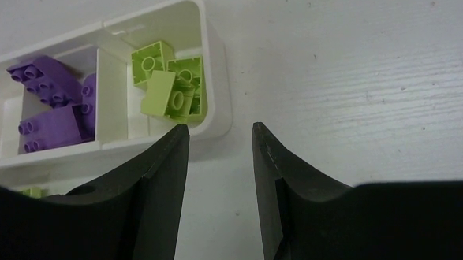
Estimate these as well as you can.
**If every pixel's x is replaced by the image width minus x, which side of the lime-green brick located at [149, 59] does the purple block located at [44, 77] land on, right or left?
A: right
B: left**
A

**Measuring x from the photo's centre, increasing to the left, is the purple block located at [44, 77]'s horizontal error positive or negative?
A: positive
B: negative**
A

